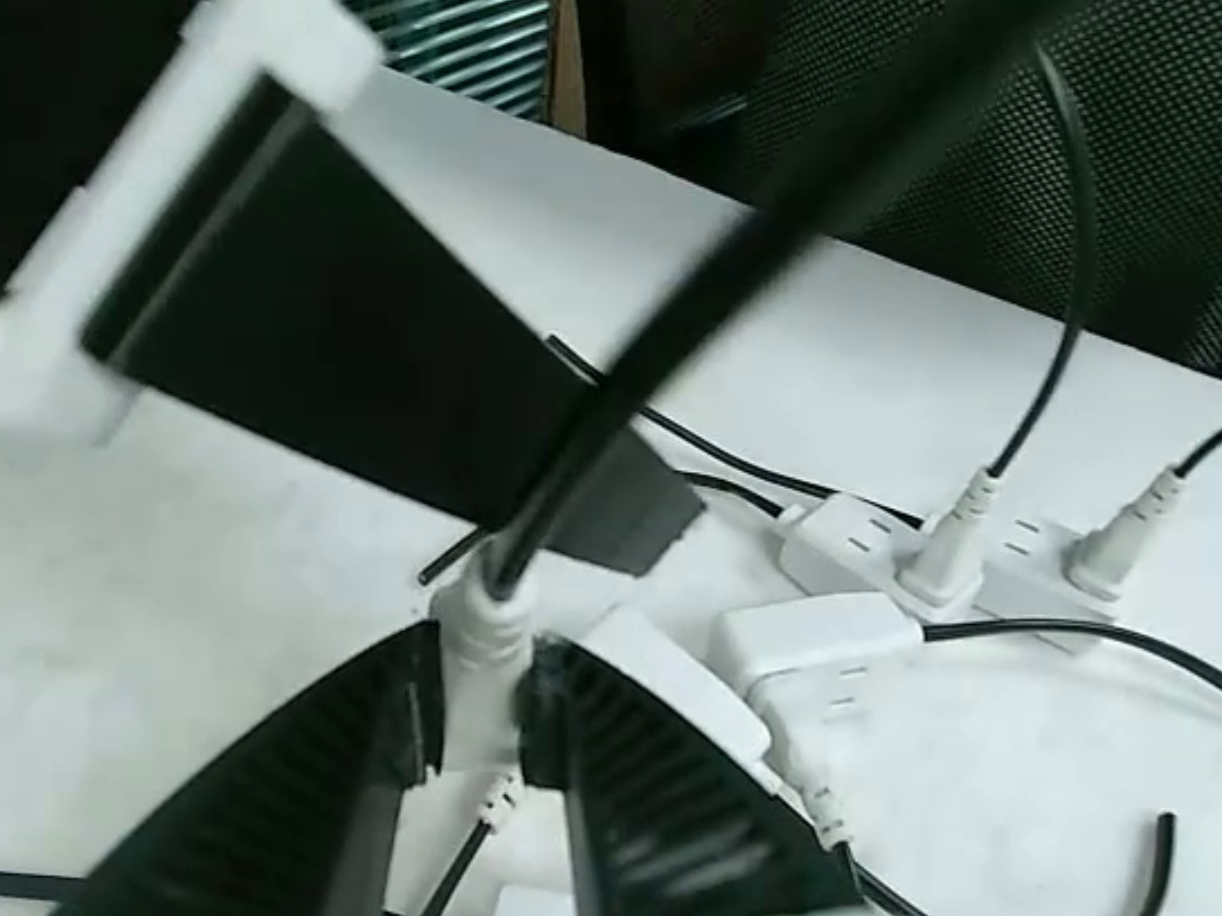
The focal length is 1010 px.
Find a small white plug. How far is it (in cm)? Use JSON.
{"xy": [1106, 557], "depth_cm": 27.3}
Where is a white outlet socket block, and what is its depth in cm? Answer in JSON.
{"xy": [845, 545], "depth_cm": 28.2}
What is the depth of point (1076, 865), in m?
0.239
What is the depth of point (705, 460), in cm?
33.4
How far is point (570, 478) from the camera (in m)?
0.098
